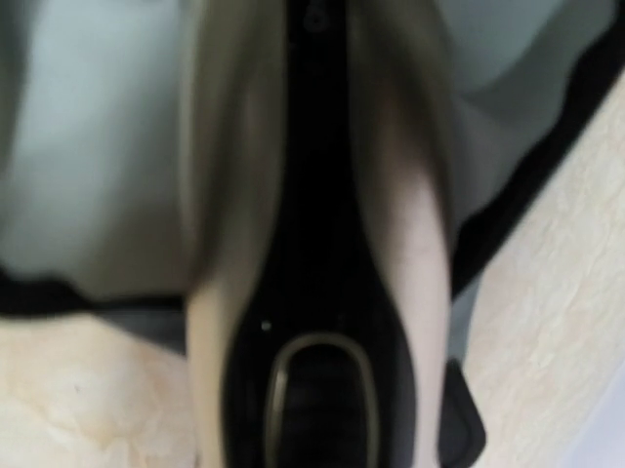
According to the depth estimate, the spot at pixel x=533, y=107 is 204 millimeters from the camera.
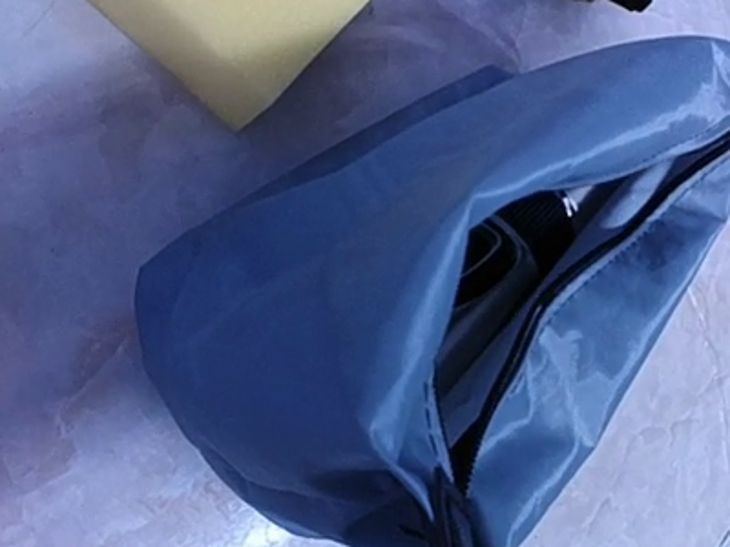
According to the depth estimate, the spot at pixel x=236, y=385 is 110 millimeters from the camera.
